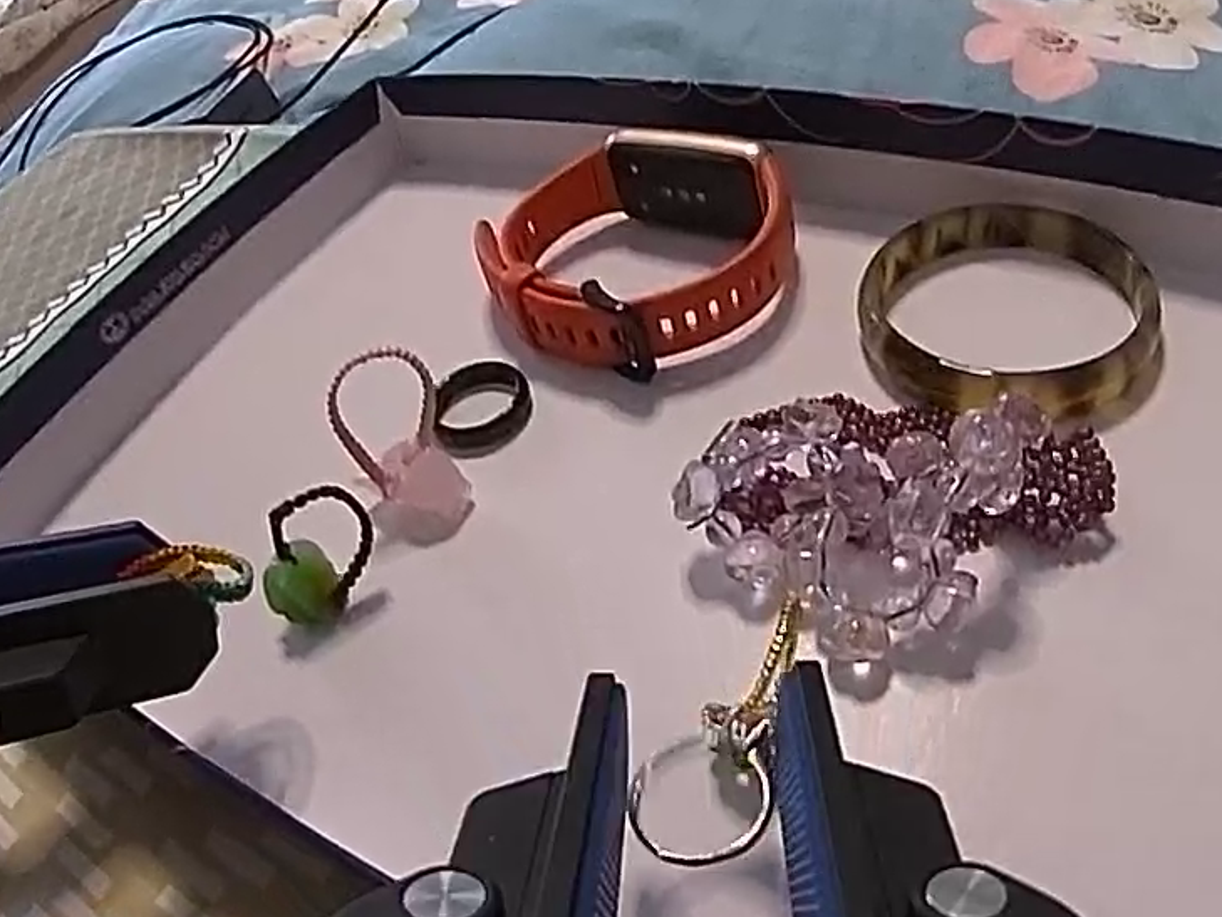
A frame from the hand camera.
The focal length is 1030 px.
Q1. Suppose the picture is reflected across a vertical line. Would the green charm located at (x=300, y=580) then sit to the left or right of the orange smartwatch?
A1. right

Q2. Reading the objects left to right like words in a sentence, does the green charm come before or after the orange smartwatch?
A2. before

